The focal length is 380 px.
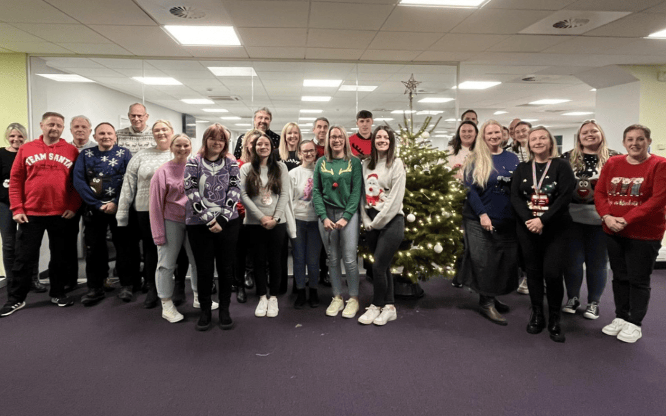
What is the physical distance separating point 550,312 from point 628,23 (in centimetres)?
342

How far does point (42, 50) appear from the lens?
4.89 metres

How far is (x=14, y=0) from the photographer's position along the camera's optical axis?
3.39 meters

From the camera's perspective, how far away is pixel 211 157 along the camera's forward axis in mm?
2967

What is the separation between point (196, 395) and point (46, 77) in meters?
5.23

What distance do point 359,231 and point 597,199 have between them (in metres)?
1.89

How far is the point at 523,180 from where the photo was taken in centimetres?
292

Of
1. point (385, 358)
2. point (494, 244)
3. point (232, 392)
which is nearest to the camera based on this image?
point (232, 392)

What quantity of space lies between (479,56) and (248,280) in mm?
4431

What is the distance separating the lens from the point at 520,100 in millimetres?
10055

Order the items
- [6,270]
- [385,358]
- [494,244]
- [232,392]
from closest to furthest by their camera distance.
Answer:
[232,392] → [385,358] → [494,244] → [6,270]

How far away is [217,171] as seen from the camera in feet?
9.67

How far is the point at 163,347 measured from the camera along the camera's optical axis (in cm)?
278

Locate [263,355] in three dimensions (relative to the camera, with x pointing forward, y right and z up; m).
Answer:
(2.65, -0.48, -1.02)

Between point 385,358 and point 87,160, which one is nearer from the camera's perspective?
point 385,358

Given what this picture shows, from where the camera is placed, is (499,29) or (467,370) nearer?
(467,370)

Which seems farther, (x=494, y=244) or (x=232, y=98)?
(x=232, y=98)

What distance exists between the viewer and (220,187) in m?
2.93

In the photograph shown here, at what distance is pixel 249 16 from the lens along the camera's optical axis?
385cm

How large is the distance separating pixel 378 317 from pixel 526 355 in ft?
3.62

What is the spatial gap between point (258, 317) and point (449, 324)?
163cm

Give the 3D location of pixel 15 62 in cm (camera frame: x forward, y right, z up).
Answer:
(493, -409, 187)

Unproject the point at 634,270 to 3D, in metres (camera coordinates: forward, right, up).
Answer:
(2.82, 2.22, -0.46)
